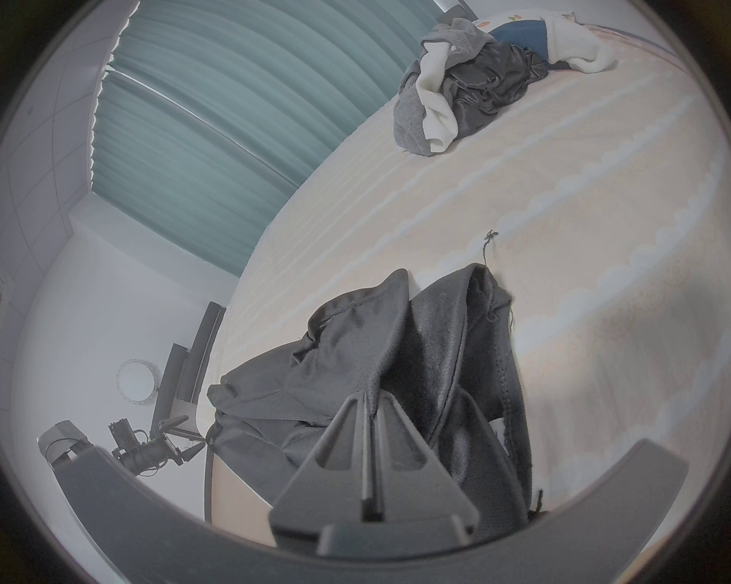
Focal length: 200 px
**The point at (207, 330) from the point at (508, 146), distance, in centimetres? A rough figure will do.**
Approximately 275 centimetres

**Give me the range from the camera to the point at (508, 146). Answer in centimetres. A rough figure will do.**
Approximately 15 centimetres

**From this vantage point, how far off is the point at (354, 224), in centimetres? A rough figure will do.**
Approximately 30 centimetres

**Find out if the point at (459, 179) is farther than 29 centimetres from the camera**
No

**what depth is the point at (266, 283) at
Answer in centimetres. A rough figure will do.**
Approximately 54 centimetres

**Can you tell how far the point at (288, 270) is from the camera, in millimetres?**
Approximately 430 millimetres

